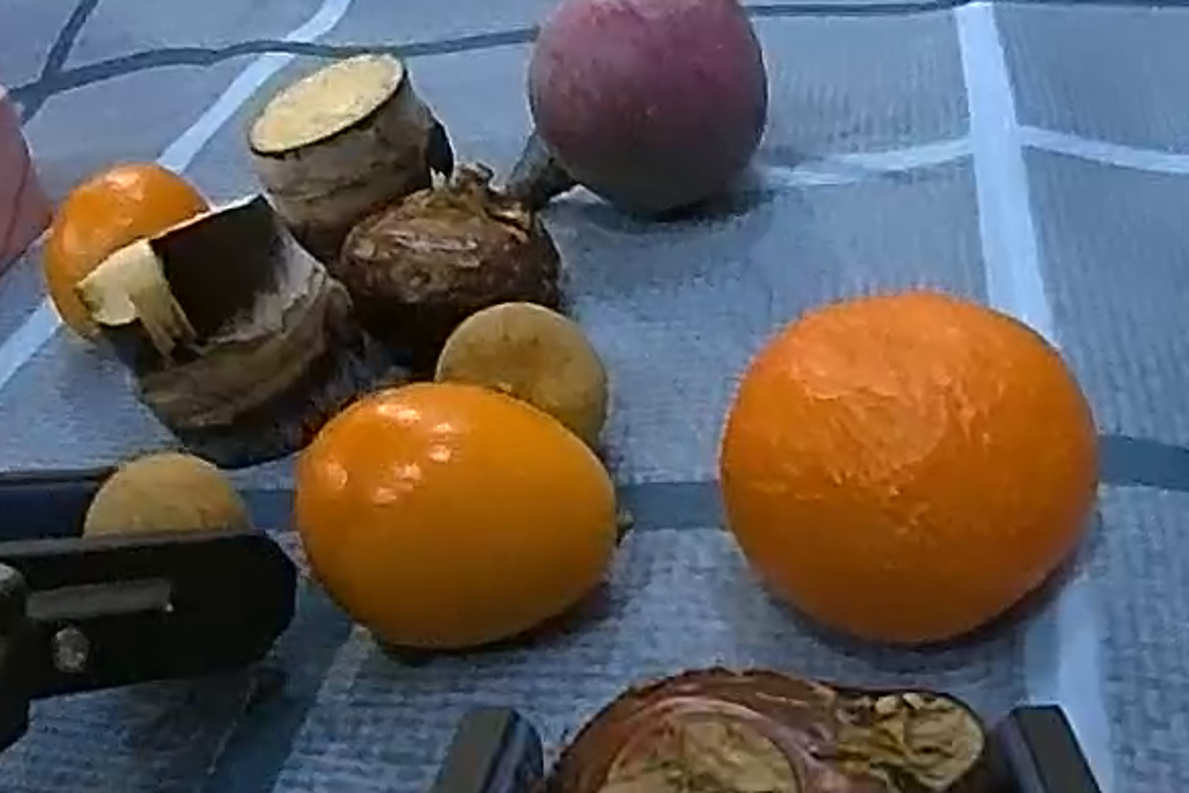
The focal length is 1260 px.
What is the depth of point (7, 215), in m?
0.28
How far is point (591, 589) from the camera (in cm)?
17.1
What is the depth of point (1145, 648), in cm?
14.9
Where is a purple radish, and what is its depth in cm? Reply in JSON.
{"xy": [642, 82], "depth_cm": 22.9}
